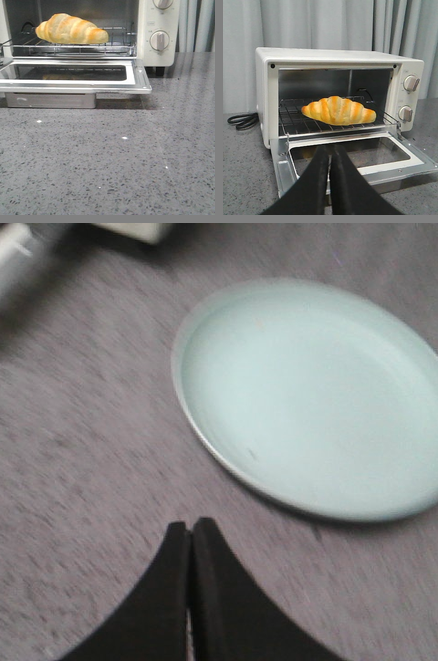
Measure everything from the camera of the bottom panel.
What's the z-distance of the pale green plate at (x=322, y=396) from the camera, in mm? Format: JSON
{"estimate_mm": 344}
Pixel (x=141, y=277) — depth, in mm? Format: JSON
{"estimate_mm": 398}
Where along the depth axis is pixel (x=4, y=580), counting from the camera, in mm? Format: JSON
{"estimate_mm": 232}
